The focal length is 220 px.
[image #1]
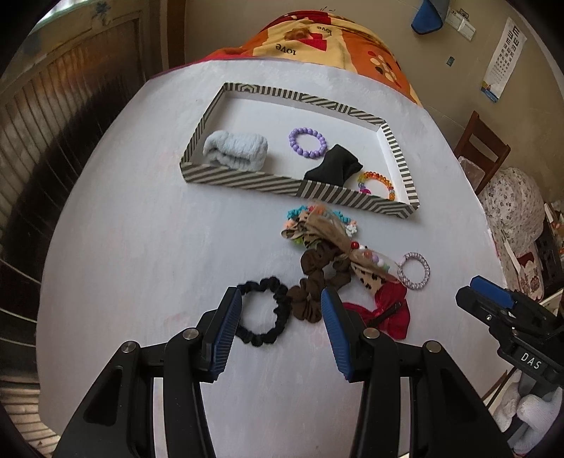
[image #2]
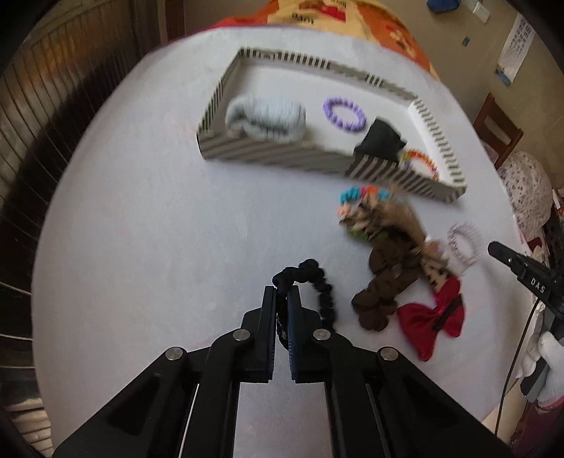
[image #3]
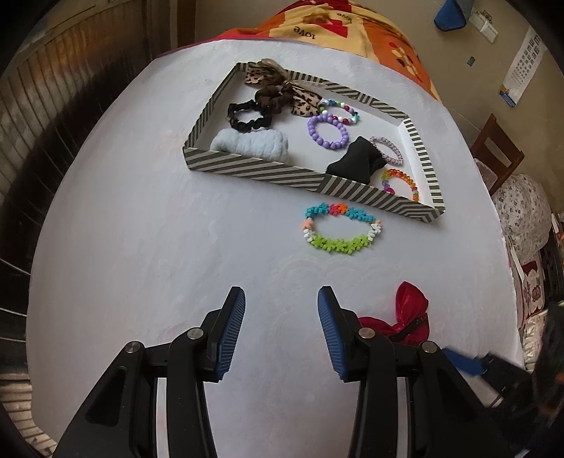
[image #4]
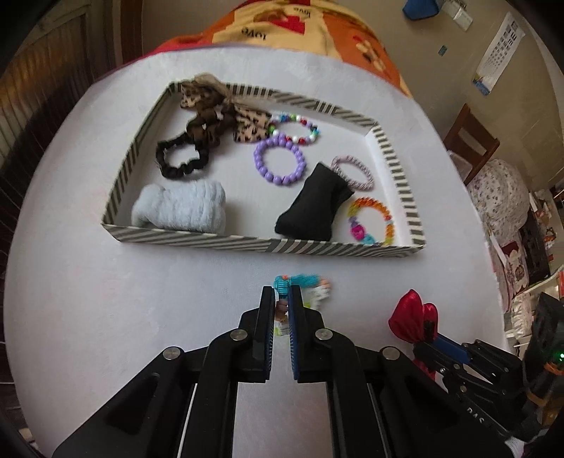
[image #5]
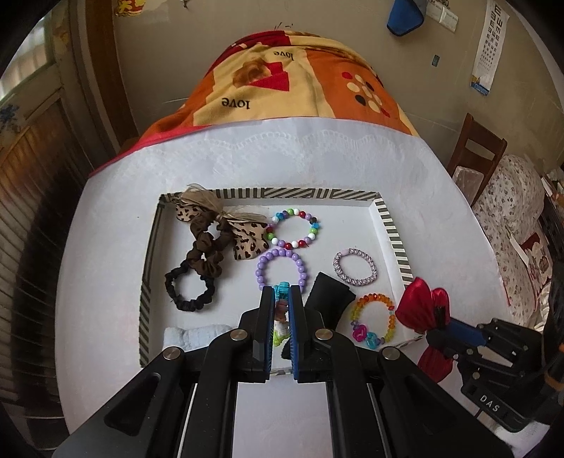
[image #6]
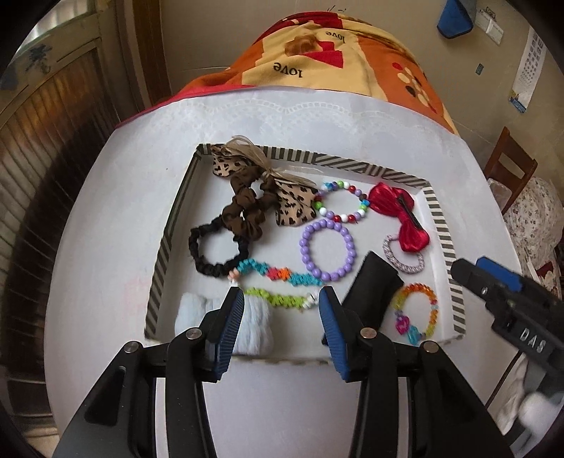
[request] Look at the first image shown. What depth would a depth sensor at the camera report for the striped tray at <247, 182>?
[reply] 25.1 centimetres
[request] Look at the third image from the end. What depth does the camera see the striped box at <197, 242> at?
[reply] 16.7 centimetres
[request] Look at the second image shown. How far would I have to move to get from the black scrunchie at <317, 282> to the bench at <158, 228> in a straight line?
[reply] 13.7 centimetres
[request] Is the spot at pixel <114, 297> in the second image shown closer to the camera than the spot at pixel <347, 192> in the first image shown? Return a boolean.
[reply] true
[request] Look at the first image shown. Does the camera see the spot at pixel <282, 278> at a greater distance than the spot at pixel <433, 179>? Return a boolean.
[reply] false
